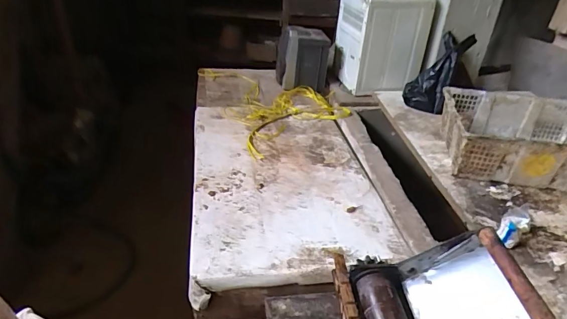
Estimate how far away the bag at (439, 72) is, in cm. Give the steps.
Edges: (475, 34), (416, 109)
Real size: about 38.4 cm
Apparent size = sqrt((475 - 416)^2 + (109 - 34)^2) = 95 px
Focal length: about 390 px
Depth = focal length * real size / apparent size = 390 * 38.4 / 95 = 157.6 cm
